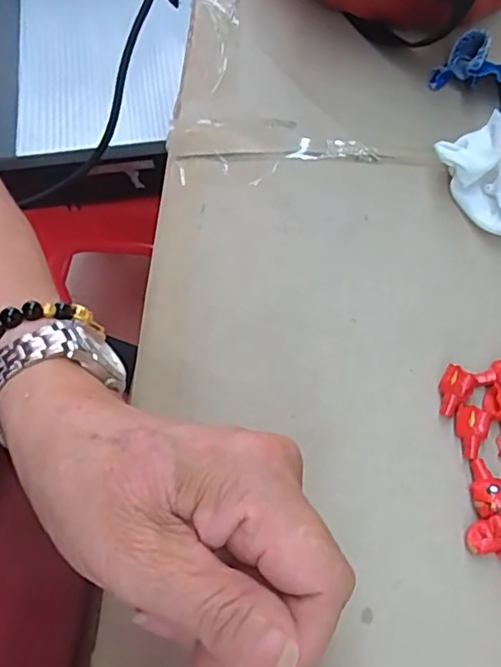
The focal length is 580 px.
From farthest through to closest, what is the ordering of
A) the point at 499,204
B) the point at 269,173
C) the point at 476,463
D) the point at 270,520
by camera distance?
the point at 269,173
the point at 499,204
the point at 476,463
the point at 270,520

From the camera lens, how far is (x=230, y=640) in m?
0.163

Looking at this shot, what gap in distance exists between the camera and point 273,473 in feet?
0.577

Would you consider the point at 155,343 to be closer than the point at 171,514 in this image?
No

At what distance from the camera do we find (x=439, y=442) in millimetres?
285

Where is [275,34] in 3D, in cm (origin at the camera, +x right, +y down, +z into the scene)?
(1.9, -21.7, 41.6)

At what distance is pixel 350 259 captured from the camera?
1.072 ft

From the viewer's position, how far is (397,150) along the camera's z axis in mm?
360

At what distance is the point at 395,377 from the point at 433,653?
0.124 metres

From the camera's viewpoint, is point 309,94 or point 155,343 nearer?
point 155,343

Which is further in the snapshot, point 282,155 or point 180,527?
point 282,155

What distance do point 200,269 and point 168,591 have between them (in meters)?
0.196

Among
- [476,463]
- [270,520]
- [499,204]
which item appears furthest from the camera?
[499,204]

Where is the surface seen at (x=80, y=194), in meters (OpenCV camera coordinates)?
(-0.186, -0.156, 0.665)

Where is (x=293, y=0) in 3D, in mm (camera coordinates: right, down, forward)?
(33, -253, 432)

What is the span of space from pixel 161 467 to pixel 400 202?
23.5 cm

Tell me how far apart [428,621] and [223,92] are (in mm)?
334

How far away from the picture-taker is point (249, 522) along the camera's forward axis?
0.564 ft

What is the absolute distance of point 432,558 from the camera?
0.260m

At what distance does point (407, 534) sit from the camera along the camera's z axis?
0.871 feet

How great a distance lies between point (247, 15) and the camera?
0.421m

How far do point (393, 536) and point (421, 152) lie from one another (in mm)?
231
